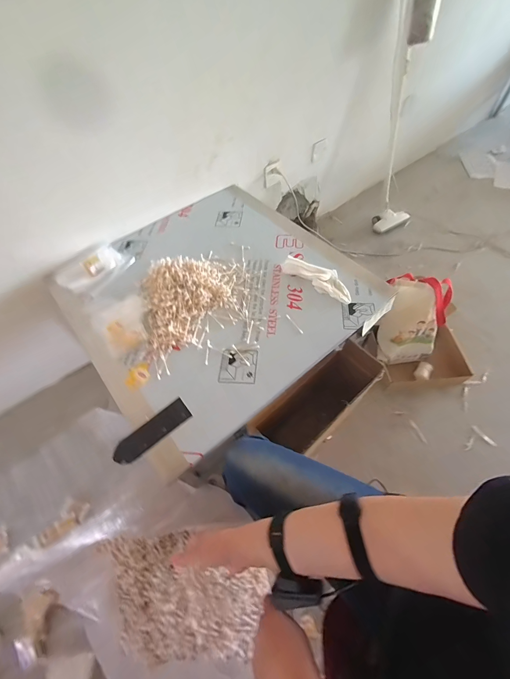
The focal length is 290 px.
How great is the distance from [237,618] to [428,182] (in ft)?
7.151

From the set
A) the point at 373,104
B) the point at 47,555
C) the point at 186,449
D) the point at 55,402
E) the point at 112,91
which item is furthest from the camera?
the point at 373,104

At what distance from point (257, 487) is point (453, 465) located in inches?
32.47

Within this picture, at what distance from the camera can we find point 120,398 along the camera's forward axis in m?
0.677

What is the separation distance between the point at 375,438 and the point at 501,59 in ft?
7.873

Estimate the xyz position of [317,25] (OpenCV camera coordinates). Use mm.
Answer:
(195, -982, 889)

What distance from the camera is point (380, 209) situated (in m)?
1.606

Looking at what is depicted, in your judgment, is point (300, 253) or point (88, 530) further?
point (300, 253)

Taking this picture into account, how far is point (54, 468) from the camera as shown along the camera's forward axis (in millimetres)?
1010

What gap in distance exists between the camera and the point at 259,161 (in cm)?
118.5

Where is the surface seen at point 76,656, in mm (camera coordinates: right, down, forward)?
(-462, 821, 742)

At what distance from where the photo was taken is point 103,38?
798 mm

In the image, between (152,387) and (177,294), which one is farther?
(177,294)

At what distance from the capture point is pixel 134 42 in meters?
0.823

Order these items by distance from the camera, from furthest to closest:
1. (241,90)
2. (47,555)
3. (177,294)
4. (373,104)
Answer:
1. (373,104)
2. (241,90)
3. (177,294)
4. (47,555)

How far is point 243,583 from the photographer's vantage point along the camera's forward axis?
0.716 metres

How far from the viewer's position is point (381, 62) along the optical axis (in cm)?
120.2

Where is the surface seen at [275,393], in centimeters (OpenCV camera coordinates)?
(5.0, 13.2, 70.0)

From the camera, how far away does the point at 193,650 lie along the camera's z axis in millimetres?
631

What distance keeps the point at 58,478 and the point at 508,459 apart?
5.005 feet

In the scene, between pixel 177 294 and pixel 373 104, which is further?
pixel 373 104

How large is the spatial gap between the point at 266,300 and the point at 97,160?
2.508 feet

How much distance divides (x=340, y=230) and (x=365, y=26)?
82.7cm
